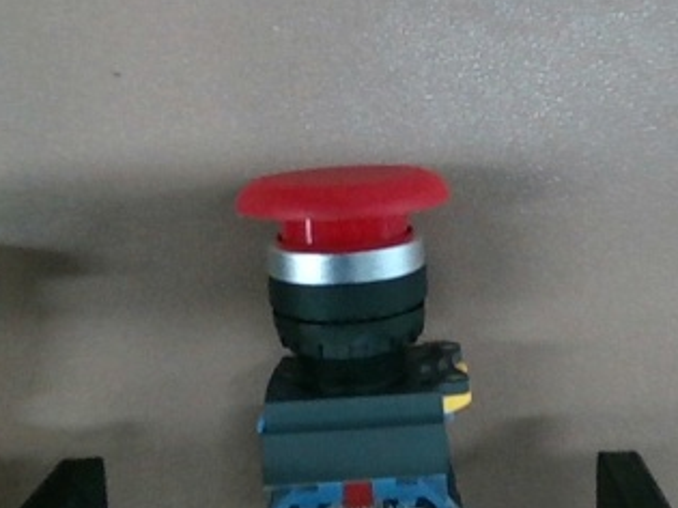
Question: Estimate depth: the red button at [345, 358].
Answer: 6 in

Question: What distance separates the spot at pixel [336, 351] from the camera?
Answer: 6 in

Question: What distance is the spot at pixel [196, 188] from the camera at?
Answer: 7 in

